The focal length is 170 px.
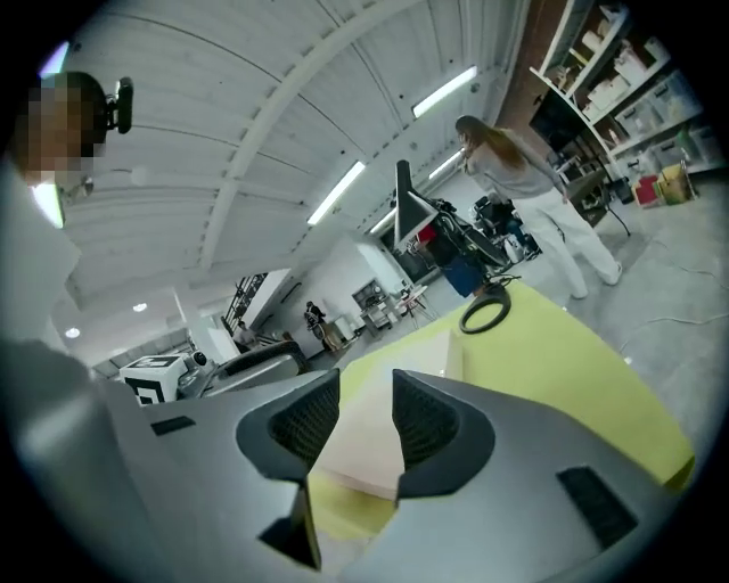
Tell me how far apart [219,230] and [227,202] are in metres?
0.412

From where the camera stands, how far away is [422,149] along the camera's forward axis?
2.989 metres

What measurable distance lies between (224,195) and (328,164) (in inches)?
57.29

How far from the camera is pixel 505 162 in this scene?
30.83 inches

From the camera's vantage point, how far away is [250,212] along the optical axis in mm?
1990

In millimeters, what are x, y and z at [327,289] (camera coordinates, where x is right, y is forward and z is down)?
(-1095, 4897, 23)

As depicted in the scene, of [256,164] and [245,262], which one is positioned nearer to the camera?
[256,164]

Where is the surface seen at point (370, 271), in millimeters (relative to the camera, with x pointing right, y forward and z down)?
(144, 4471, -458)

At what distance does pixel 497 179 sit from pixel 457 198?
4591 mm

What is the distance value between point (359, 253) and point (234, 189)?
3378 mm

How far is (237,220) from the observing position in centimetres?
195.1

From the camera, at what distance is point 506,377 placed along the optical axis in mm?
196

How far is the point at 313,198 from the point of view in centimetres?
262.2

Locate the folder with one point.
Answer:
(359,450)

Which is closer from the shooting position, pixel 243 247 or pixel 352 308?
pixel 243 247

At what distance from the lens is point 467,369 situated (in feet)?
0.904

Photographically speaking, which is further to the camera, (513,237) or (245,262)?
(245,262)

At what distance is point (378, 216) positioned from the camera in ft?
16.021
